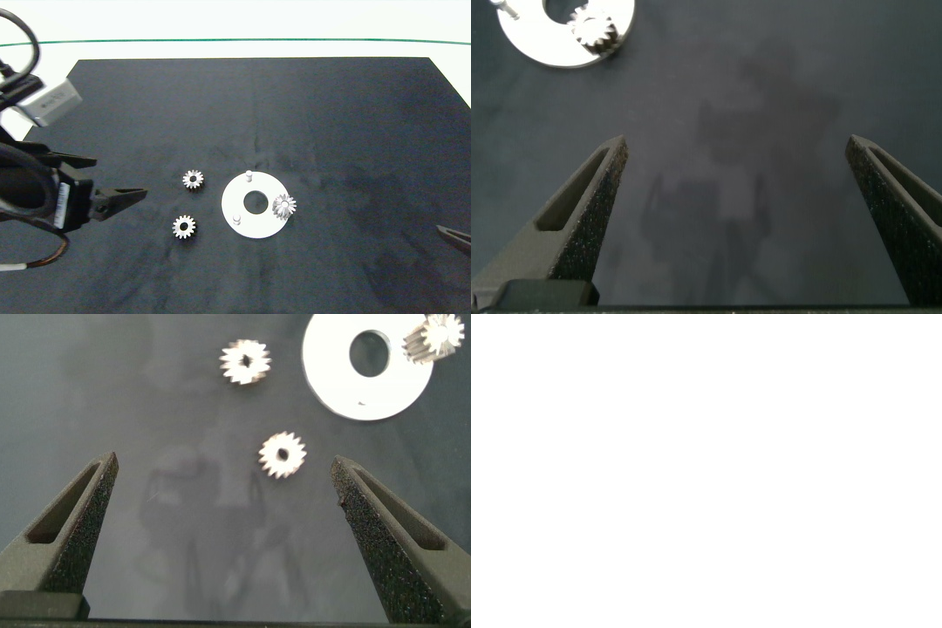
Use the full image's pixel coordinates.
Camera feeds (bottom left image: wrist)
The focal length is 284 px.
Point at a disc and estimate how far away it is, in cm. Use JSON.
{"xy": [340, 388], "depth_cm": 28.7}
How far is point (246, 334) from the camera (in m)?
0.287
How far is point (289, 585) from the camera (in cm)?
30.5
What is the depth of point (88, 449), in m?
0.285
